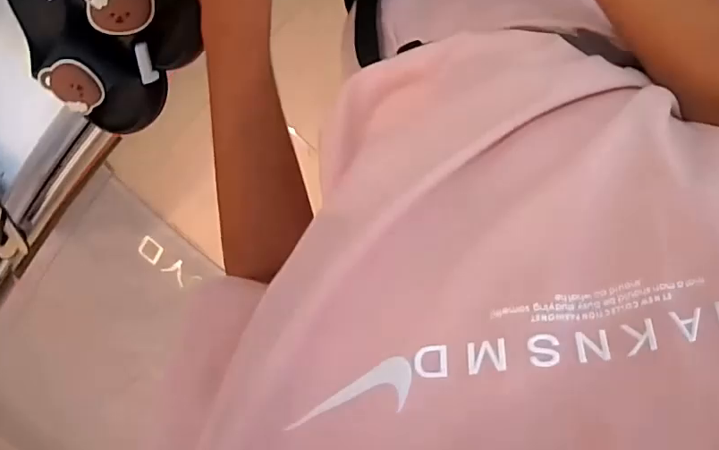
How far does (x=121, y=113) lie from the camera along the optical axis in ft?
1.749

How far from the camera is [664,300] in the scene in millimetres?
185

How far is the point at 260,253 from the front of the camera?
1.426 ft

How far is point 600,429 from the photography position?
0.168 meters

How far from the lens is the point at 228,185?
0.419 m

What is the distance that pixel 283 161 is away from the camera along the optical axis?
42.6 cm

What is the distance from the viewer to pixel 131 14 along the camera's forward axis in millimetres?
442
